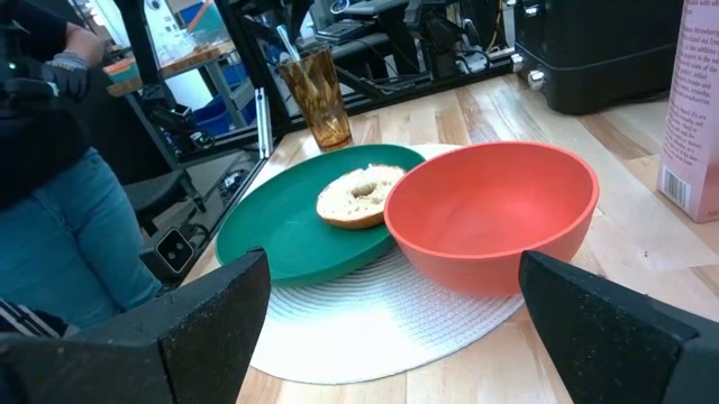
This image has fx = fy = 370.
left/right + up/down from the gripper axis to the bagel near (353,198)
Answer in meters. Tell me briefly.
You'd move 0.021 m left and 0.081 m down.
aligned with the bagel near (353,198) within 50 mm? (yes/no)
no
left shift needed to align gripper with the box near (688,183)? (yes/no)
no
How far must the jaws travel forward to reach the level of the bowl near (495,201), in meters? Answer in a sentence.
The forward distance from the fingertips along the gripper's pointing direction to the bowl near (495,201) is 0.216 m.
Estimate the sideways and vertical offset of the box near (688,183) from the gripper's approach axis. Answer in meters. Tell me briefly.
It's 0.235 m right and 0.025 m down.
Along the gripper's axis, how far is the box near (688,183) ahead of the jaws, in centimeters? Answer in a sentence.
The forward offset of the box near (688,183) from the gripper's fingertips along the gripper's axis is 16.5 cm.
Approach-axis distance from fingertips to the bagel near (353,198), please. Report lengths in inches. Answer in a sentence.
Depth-wise, along the approach, the bagel near (353,198) lies in front of the fingers by 11.5 in.
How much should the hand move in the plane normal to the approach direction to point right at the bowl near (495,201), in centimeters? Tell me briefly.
The gripper should go 11.1 cm right and 5.8 cm down.
